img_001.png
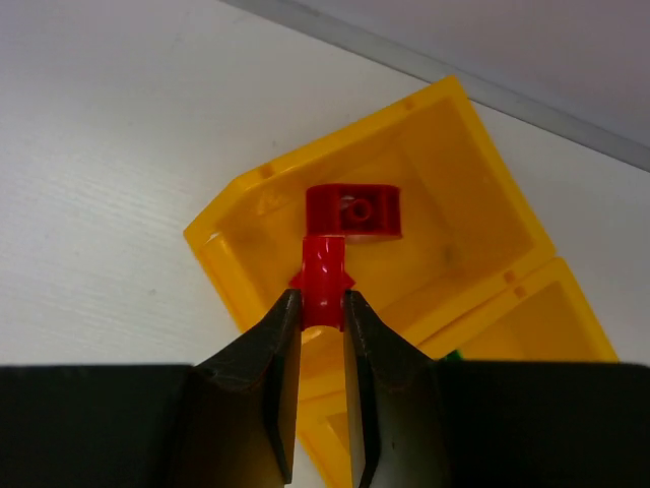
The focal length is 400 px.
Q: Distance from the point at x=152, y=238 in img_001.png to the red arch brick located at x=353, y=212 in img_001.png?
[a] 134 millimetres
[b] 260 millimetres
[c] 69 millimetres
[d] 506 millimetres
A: a
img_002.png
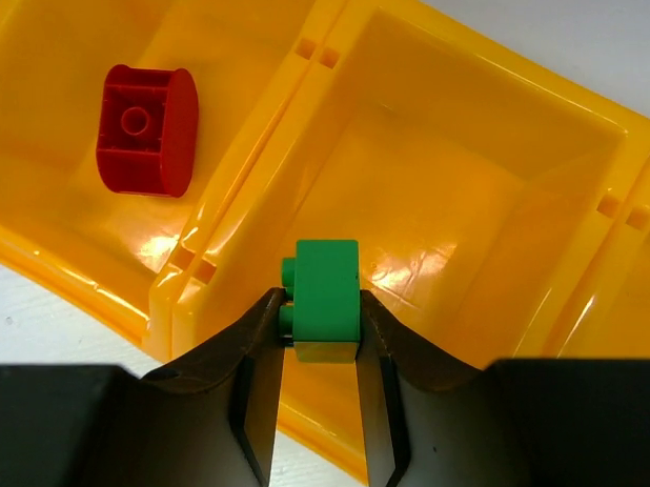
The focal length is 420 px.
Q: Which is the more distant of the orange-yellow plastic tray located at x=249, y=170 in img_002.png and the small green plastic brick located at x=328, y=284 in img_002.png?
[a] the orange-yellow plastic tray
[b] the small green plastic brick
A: a
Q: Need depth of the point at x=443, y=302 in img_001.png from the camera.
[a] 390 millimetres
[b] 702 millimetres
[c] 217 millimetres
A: c
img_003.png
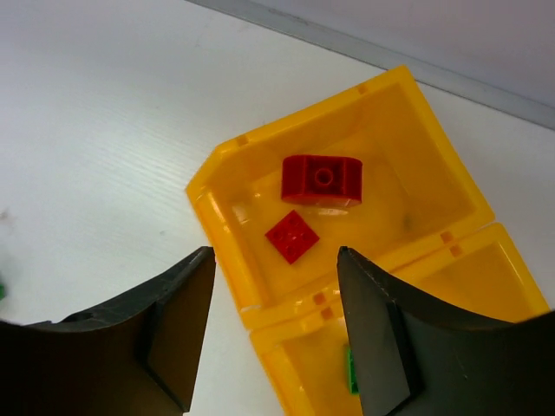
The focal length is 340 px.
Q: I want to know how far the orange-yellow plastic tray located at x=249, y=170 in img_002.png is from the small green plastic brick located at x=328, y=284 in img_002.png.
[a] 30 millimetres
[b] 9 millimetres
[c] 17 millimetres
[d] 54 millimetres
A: d
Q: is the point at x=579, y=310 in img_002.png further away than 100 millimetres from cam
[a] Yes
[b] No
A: a
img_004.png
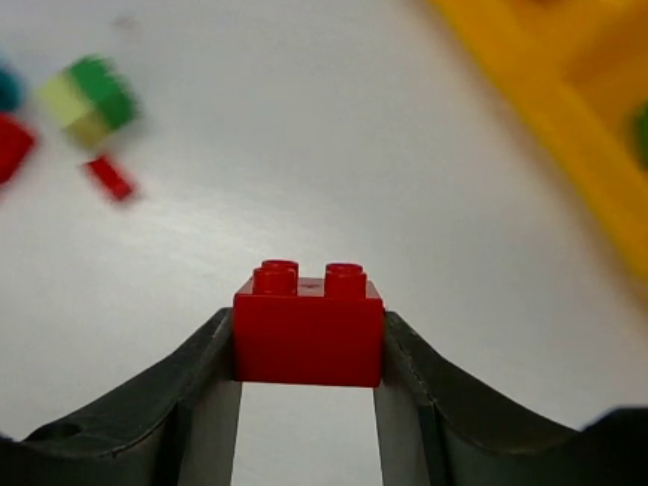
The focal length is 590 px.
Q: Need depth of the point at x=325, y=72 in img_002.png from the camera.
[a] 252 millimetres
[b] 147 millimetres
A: b
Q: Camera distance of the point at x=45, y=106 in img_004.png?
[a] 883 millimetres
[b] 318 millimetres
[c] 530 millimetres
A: b
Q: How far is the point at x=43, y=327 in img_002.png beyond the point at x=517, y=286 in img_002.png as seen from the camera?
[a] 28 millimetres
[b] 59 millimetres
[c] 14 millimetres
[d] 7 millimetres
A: b
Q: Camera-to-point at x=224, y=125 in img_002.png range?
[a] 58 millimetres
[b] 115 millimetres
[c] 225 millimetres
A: c
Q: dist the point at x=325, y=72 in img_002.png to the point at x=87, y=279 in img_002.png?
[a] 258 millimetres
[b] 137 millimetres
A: b
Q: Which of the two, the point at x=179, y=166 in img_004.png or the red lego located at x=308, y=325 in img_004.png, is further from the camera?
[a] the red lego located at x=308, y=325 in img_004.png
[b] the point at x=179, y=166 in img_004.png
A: b
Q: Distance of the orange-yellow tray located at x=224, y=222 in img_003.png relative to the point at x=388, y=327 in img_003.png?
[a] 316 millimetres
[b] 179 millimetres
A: b
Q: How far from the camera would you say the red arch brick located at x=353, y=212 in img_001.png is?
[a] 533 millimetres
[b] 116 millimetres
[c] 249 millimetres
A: c
